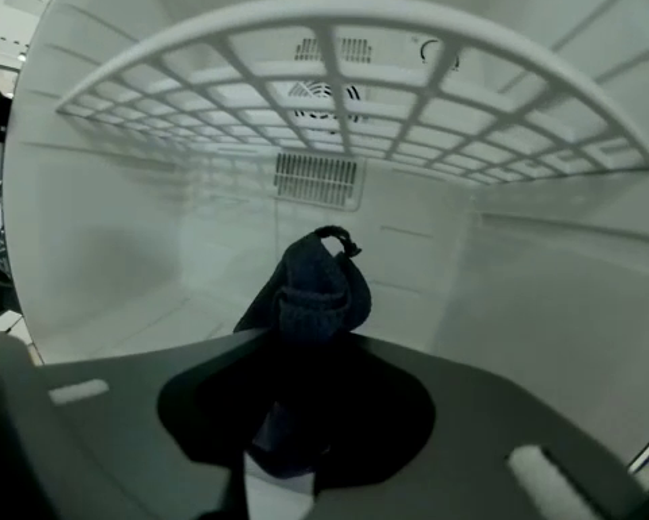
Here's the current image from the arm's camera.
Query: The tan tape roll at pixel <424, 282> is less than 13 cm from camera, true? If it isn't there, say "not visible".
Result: not visible
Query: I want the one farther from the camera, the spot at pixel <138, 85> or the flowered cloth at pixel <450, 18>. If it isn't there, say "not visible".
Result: not visible
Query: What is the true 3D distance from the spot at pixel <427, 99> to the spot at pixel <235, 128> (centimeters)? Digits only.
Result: 15.0
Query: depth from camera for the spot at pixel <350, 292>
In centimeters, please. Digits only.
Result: 9.8
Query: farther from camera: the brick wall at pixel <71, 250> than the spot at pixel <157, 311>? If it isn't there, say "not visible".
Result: not visible
